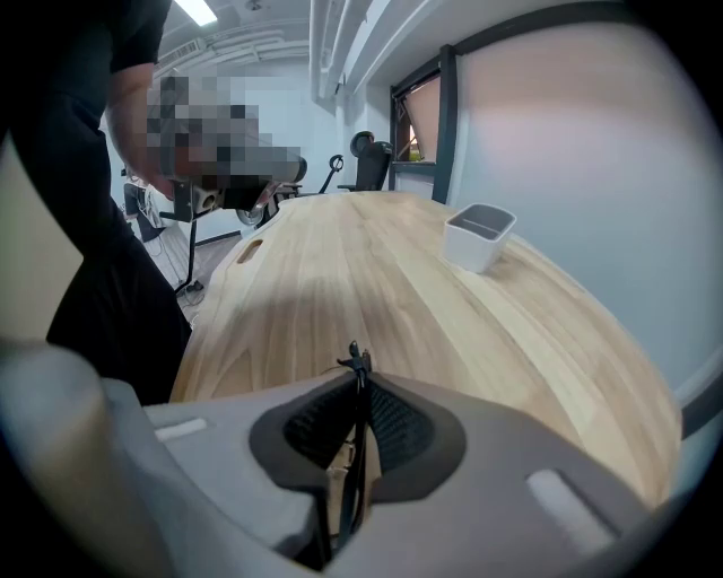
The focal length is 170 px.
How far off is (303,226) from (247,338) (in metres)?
0.37

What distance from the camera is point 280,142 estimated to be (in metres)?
1.89

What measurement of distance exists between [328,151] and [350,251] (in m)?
2.65

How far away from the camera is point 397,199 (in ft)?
2.42

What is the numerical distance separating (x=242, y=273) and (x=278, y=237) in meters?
0.16

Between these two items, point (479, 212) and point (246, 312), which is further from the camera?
point (479, 212)

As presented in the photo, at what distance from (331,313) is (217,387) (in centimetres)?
14.1

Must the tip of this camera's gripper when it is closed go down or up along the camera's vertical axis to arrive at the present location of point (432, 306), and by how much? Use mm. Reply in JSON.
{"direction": "up", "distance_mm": 31}

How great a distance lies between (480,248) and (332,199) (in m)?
0.73

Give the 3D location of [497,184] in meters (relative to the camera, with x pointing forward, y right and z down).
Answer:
(0.705, 0.738, -0.574)

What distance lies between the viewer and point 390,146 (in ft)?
3.08

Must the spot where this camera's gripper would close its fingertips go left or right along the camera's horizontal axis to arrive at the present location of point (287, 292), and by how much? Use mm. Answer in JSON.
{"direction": "left", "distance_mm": 98}

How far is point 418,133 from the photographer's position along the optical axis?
1.30 m

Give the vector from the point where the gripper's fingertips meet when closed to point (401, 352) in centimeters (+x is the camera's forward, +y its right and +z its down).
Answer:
(4.6, 4.3, 0.8)

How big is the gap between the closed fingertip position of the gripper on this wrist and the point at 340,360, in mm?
46

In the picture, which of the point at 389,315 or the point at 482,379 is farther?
the point at 389,315

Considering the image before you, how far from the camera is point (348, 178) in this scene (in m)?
2.16

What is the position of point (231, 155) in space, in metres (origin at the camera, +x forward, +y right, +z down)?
(0.096, -0.108, -0.109)

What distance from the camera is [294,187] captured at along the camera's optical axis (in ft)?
6.03

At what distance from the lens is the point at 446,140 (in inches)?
33.45

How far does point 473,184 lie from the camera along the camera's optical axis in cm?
86.3

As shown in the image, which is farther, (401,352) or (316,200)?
(316,200)

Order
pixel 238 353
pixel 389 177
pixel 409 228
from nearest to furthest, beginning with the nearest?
1. pixel 238 353
2. pixel 409 228
3. pixel 389 177

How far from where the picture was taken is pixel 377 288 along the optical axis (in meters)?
0.23

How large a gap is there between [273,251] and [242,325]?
0.20 metres

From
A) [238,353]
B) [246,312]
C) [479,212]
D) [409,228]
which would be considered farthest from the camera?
[409,228]

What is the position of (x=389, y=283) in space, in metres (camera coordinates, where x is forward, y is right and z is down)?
(0.235, 0.035, -0.006)
